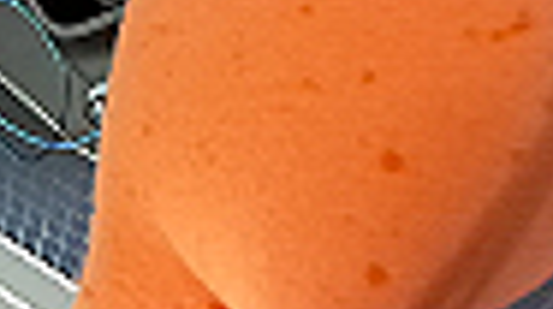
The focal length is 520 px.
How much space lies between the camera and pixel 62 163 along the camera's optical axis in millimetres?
1068

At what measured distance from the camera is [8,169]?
113.6 cm

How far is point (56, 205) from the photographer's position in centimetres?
114.8

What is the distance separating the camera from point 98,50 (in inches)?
18.98

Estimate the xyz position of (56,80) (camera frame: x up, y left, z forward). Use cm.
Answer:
(7.7, 23.0, 51.8)

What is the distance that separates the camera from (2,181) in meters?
1.173

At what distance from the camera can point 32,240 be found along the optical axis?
1249mm

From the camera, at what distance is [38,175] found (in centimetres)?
111.3

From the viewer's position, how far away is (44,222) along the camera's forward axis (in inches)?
47.14

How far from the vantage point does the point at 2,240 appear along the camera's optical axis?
129.7cm

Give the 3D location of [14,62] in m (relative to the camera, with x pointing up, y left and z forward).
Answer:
(0.099, 0.283, 0.529)

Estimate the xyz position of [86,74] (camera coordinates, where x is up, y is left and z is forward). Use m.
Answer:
(0.080, 0.191, 0.500)
